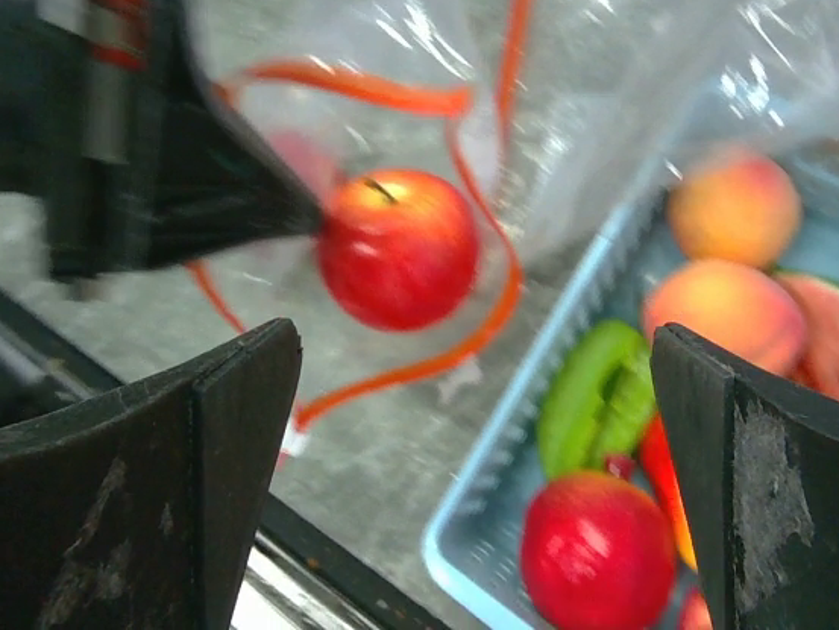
The fruit near (598, 562) on the left side of the tool?
=> No.
